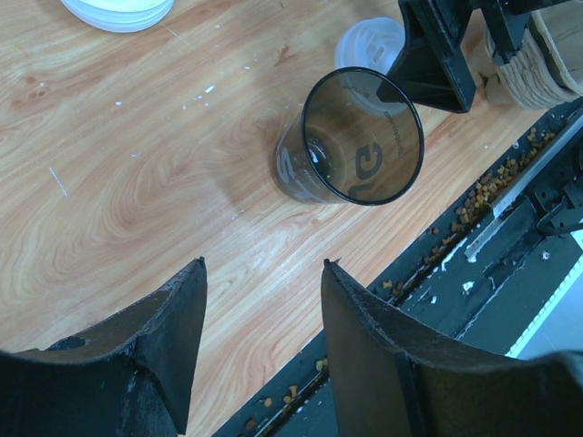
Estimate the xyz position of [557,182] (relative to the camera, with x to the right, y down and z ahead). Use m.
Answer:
(0.290, -0.039, 0.446)

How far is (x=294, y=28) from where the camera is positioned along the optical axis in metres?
0.346

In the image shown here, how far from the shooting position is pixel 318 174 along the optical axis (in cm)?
23.7

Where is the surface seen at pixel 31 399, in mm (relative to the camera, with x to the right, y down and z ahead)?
(-28, 19, 40)

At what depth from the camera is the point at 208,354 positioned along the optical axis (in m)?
0.289

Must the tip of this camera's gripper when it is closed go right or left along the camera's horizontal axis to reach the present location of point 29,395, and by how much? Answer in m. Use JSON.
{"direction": "left", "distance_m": 0.017}

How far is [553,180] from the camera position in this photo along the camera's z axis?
0.444 meters

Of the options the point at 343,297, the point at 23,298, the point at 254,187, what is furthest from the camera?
the point at 254,187

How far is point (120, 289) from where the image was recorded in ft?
0.884

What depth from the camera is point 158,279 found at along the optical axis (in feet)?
0.919

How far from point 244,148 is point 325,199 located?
0.088 meters

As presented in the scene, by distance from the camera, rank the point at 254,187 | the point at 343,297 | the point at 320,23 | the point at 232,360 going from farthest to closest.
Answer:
the point at 320,23 > the point at 254,187 > the point at 232,360 > the point at 343,297

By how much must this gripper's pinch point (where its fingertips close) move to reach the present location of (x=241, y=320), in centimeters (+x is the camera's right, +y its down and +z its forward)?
(-2.8, 6.0, 15.2)

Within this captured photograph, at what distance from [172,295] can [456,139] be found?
0.374 m

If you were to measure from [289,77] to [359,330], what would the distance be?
0.947 ft

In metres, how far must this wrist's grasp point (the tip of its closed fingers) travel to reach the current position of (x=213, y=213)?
0.162

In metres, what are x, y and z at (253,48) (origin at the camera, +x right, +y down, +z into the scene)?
(-0.032, -0.142, 0.328)

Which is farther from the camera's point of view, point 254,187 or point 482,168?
point 482,168

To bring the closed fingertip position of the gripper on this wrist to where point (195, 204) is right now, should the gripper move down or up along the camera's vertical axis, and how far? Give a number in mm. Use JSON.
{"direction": "up", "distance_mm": 30}

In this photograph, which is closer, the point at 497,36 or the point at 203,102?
the point at 497,36

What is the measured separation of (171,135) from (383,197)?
0.533 feet

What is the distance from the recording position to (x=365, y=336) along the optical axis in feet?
0.277

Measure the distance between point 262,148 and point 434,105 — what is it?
5.31 inches

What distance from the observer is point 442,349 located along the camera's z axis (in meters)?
0.073

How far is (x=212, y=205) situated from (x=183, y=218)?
25 millimetres

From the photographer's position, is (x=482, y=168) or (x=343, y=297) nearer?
(x=343, y=297)

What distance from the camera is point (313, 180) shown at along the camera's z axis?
0.246 meters
